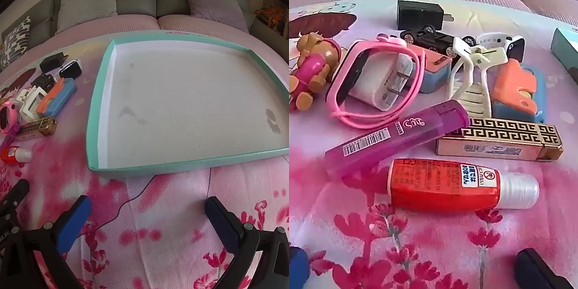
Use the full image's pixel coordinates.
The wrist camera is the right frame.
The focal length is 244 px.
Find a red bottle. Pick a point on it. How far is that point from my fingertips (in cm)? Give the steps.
Where the fingertips would meet: at (409, 244), depth ~ 13.1 cm
Red bottle: at (450, 186), depth ~ 10.8 cm
Forward = object depth - fingertip depth = 10.8 - 13.1 = -2.3 cm
Right of the fingertips ~ 1.8 cm
Down from the fingertips ~ -3.3 cm
Distance = sqrt(forward**2 + right**2 + down**2) = sqrt((-2.3)**2 + 1.8**2 + (-3.3)**2) = 4.4 cm
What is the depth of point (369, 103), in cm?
15.2
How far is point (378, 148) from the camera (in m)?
0.124
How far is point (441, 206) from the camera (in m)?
0.110
